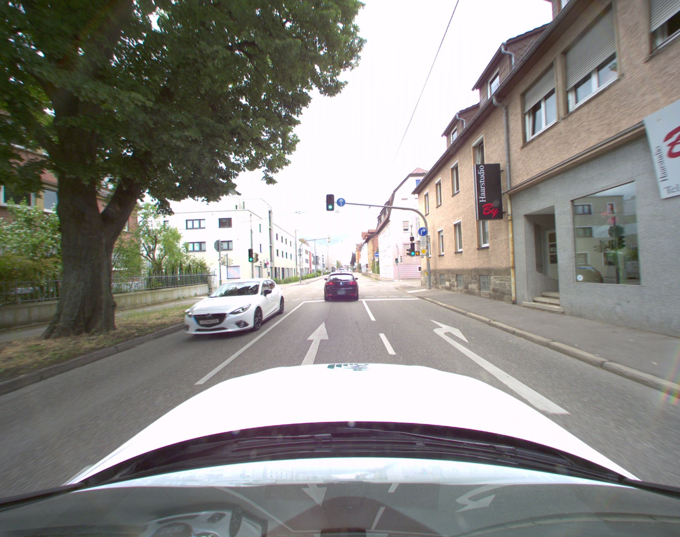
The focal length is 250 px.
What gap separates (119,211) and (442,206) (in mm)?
14490

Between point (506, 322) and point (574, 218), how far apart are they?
3.34 m

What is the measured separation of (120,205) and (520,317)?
10989 millimetres

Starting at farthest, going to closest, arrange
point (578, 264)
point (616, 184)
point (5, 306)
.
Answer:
point (5, 306), point (578, 264), point (616, 184)

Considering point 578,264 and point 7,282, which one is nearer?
point 578,264

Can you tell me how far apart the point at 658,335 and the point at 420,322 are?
4392 millimetres

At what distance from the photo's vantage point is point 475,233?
1130cm

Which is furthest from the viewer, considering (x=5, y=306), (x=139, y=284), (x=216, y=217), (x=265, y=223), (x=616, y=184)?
(x=265, y=223)

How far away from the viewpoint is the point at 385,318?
26.2 ft

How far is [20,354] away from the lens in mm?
4580

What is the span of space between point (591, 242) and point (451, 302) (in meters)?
4.61

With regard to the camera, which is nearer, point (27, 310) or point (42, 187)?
point (42, 187)

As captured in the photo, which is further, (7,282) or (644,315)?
(7,282)

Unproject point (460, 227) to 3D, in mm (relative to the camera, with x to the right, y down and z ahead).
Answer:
(6084, -2027, 13405)

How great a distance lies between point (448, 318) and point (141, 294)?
14.1m

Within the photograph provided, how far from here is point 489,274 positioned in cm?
1027

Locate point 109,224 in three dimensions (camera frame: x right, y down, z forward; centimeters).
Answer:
(-594, -106, 643)

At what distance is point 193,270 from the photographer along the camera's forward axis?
1797 centimetres

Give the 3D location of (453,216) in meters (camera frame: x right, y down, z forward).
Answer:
(5.78, -2.64, 13.46)

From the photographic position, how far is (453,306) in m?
9.11

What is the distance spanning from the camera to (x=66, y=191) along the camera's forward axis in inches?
226

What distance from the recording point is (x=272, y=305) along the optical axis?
27.4 ft

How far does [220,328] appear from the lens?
21.8 feet
